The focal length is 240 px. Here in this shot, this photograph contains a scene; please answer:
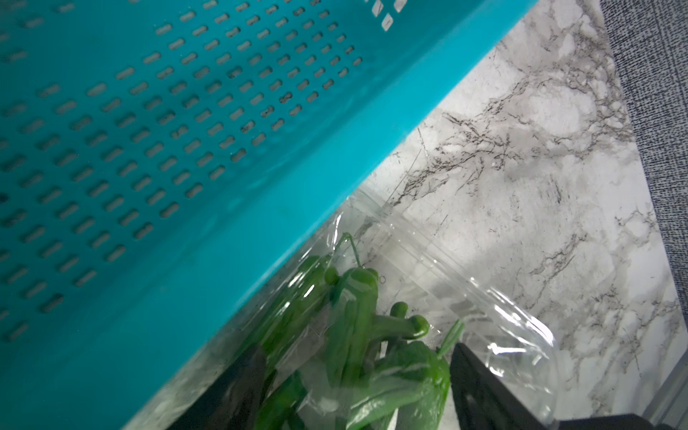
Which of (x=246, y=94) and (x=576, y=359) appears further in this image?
(x=576, y=359)

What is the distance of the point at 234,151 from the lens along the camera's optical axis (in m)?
0.135

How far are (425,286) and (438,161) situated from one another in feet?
0.292

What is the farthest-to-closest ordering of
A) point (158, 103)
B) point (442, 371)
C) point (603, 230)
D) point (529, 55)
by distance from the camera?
point (603, 230) > point (529, 55) > point (158, 103) > point (442, 371)

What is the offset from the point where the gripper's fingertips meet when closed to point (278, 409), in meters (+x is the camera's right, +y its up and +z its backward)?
(-0.029, -0.022, -0.002)

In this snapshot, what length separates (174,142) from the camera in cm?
12.5

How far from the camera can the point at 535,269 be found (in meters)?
0.220

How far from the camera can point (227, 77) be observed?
136 mm

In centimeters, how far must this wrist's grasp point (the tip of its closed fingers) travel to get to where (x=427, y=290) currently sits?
9.8

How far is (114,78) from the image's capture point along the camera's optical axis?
0.392ft

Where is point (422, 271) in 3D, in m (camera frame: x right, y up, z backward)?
(0.053, -0.036, -0.175)

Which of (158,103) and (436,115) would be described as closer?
(158,103)

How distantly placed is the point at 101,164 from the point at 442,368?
17.7cm

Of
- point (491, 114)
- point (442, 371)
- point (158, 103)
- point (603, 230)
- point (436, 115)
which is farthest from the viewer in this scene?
point (603, 230)

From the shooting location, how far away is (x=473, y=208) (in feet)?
0.640

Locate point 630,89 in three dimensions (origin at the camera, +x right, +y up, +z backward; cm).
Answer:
(35.5, 15.3, -30.4)

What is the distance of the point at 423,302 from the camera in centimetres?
17.4

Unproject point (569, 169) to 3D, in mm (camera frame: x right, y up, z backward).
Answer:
(227, 47, -248)

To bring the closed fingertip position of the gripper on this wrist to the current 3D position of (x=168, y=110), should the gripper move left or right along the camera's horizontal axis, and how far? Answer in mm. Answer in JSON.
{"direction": "left", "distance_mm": 95}

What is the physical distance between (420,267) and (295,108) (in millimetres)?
132

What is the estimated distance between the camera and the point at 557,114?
0.246 meters

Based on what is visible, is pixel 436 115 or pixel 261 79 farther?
pixel 436 115

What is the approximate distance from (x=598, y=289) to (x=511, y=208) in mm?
152

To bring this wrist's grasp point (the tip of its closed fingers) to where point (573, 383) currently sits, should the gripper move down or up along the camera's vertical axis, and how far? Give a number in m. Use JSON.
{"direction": "down", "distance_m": 0.099}

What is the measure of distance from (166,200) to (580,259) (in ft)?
1.172

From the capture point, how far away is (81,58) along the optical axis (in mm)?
115

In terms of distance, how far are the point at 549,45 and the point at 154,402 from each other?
0.416m
